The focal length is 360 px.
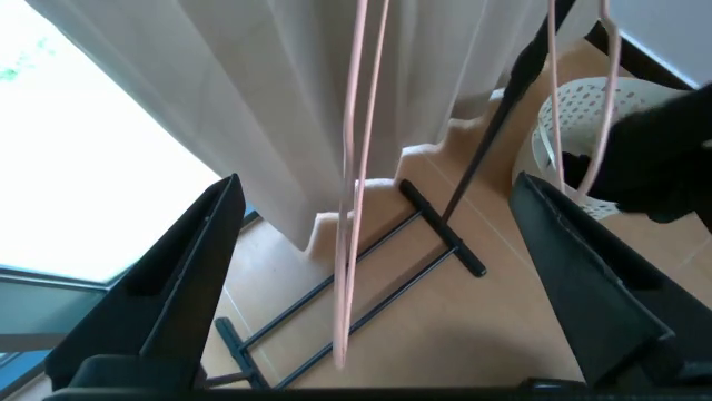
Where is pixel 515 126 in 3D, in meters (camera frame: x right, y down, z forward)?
(0.607, -0.273, 1.341)

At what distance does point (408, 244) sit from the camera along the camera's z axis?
3.981 ft

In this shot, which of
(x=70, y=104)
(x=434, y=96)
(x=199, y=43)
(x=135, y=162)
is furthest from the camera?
(x=434, y=96)

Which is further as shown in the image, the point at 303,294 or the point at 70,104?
the point at 303,294

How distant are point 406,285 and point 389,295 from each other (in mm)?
62

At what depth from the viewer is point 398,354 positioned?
1103 millimetres

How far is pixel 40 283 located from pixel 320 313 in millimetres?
758

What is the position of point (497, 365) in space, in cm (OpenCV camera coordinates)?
(43.4, 49.3, 107.2)

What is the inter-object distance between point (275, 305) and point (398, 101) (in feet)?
2.458

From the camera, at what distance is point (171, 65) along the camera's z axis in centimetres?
42.6

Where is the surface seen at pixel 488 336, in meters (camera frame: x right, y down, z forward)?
(0.418, 0.416, 1.100)

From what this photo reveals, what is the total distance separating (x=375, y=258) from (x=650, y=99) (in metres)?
0.914

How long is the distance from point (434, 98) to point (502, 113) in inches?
19.95

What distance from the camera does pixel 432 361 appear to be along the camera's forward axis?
108.9 centimetres

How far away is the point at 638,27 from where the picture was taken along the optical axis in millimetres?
1273

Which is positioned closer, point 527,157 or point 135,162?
point 135,162

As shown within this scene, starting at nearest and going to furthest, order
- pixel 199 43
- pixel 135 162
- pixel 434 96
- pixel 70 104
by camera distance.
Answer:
pixel 199 43 < pixel 70 104 < pixel 135 162 < pixel 434 96

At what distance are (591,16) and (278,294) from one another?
146.9cm

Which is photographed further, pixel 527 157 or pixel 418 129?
pixel 418 129

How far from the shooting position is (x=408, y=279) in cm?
117.4

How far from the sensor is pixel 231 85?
0.540 m

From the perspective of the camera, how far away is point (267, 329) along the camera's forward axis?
1130 millimetres

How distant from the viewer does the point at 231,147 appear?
23.79 inches
